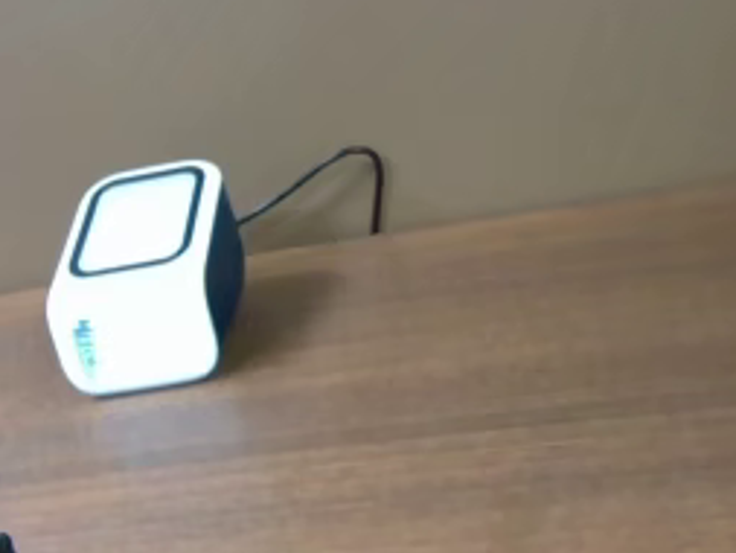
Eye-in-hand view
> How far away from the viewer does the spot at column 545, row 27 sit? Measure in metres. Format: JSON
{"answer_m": 0.568}
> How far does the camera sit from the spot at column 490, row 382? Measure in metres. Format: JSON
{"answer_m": 0.458}
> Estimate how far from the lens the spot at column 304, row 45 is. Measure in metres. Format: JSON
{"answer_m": 0.600}
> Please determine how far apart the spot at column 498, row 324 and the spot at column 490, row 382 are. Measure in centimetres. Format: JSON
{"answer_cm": 5.3}
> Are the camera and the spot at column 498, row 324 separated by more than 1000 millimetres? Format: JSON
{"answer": false}
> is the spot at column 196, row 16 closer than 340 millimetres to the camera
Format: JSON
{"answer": false}
